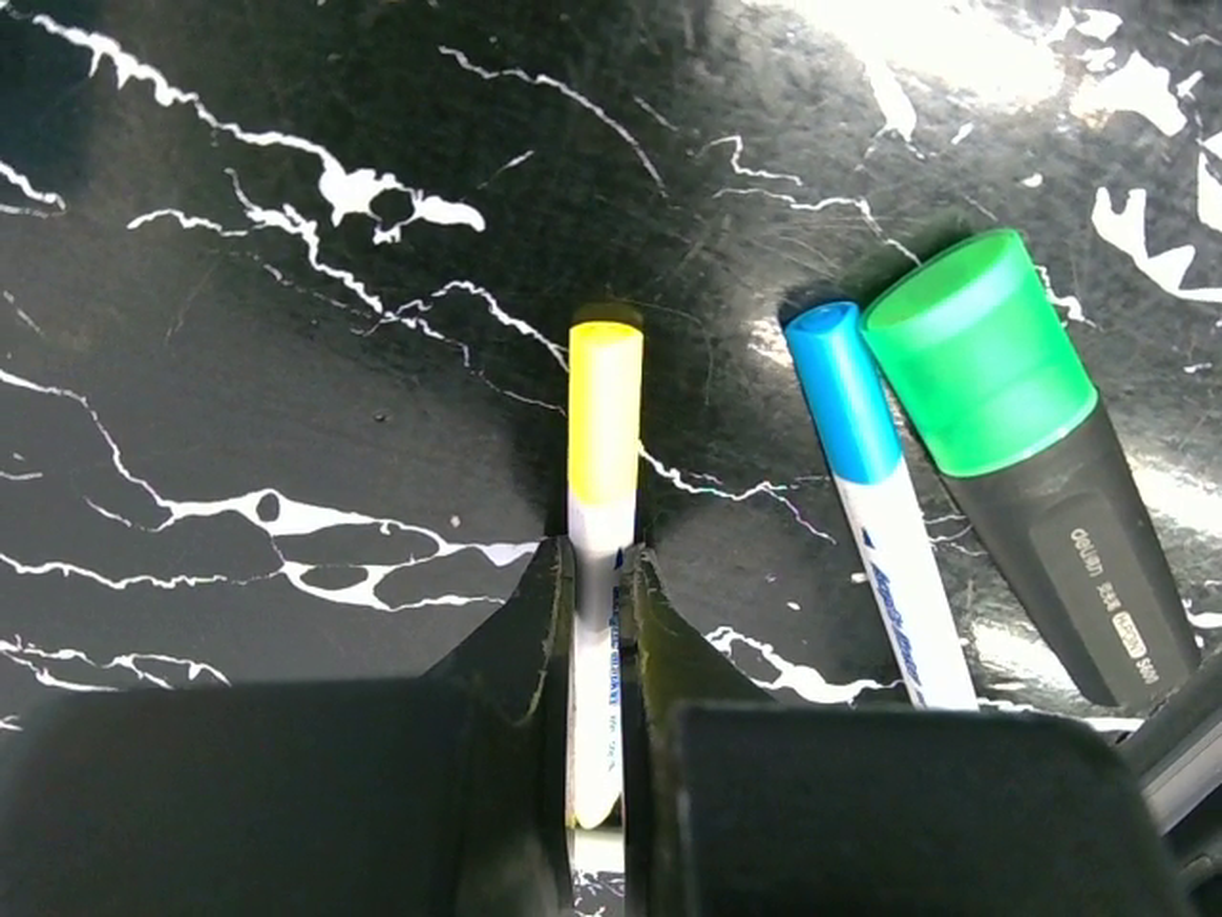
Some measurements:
If the yellow cap at 604,348 were set centered on the green-capped black marker at 978,358, would some of the green-capped black marker at 978,358 still show around it when seen from above?
A) no
B) yes
Answer: B
Which half of a mirrored copy of this photo contains the green-capped black marker at 978,358, left or right?
A) right
B) left
Answer: B
Does the right half of the photo contain more or less of the green-capped black marker at 978,358 than the left half?
A) less
B) more
Answer: B
Is there more horizontal room between the blue-capped white pen at 837,373 and the right edge of the photo than between it and the left edge?
A) no
B) yes
Answer: A
From the camera's angle, does the blue-capped white pen at 837,373 head right if it's pushed at the yellow cap at 604,348?
A) yes
B) no
Answer: B
